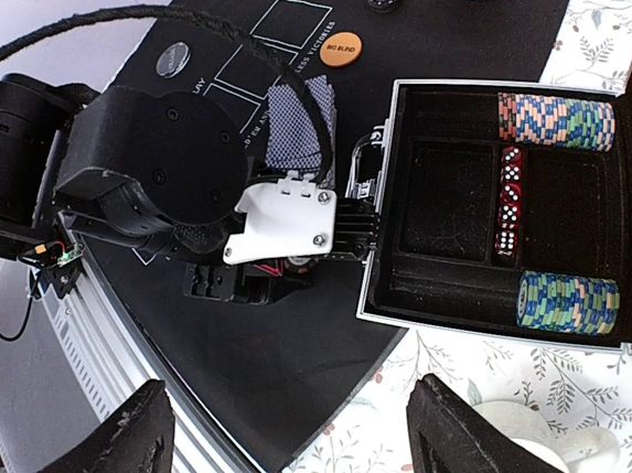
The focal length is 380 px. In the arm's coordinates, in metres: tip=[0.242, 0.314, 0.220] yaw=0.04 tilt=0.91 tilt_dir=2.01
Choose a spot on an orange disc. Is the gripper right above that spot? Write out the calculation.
Orange disc: pixel (341, 51)
Going straight down, the gripper lands at: (408, 358)
Offset right in the image ≈ -0.027 m
Offset up in the image ≈ 0.310 m
Image right, in the arm's axes = (cos(yaw), sin(yaw)) = (cos(0.04), sin(0.04)) = (0.999, 0.040)
Image up, in the arm's axes = (-sin(yaw), cos(yaw)) = (-0.040, 0.999)
Move = offset right · image right + offset up · image up = -0.027 · (0.999, 0.040) + 0.310 · (-0.040, 0.999) = (-0.039, 0.309) m
New position = tip + move = (0.242, 0.314) + (-0.039, 0.309) = (0.203, 0.623) m
Length of the move = √((-0.039)² + 0.309²) = 0.311 m
Lined up (within 0.02 m)? 0.311 ≥ 0.02, so no
